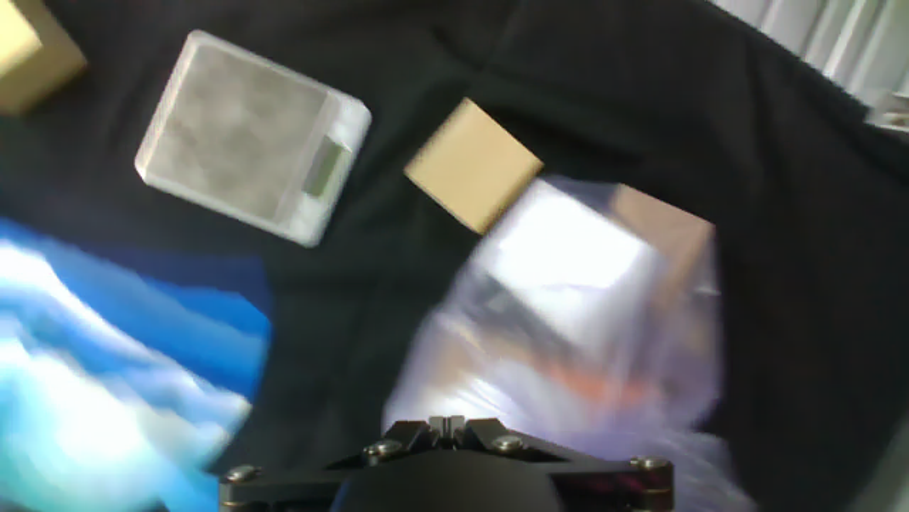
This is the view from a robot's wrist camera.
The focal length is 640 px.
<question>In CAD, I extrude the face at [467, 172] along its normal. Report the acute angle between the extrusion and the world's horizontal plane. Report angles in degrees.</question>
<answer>88</answer>
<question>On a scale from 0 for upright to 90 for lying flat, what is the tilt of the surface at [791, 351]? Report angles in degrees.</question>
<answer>90</answer>
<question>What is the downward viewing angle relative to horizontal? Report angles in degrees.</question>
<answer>85</answer>
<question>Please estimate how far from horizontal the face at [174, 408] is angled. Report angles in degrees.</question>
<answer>1</answer>
